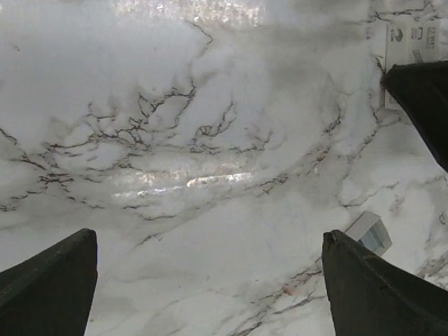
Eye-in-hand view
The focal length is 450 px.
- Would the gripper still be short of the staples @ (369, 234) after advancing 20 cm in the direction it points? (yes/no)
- no
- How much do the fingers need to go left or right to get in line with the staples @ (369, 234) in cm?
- The off-center distance of the staples @ (369, 234) from the gripper centerline is 10.9 cm right.
